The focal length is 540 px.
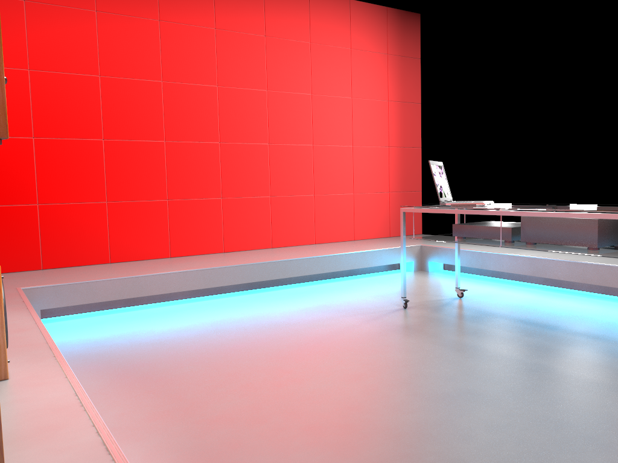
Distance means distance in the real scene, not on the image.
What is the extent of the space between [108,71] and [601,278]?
4.00 meters

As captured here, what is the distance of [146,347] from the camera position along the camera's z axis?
2.85 metres

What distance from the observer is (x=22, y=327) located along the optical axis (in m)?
2.33

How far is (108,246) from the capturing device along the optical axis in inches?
171

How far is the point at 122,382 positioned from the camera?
2.33 meters

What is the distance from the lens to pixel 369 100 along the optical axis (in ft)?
18.7

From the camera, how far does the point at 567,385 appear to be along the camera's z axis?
217cm

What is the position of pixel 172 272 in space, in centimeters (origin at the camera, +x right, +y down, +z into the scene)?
(-98, 30, 382)

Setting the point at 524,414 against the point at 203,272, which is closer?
the point at 524,414

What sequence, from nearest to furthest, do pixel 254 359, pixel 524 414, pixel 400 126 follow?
pixel 524 414
pixel 254 359
pixel 400 126

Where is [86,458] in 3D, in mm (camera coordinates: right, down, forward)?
(-484, 495, 1165)

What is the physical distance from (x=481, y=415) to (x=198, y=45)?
390 centimetres

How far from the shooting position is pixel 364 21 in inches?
221

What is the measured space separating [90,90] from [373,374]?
324 centimetres

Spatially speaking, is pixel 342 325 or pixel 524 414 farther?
pixel 342 325

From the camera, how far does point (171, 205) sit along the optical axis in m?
4.61

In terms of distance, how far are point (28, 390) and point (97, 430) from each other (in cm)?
42

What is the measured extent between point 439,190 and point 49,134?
2.92 metres

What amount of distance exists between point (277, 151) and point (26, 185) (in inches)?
86.2

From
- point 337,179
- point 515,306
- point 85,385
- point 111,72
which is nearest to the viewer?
point 85,385

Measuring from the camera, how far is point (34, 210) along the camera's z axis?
404cm

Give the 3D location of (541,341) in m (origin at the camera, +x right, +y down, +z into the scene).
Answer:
(1.20, 0.57, 2.77)

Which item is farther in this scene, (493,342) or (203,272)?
(203,272)
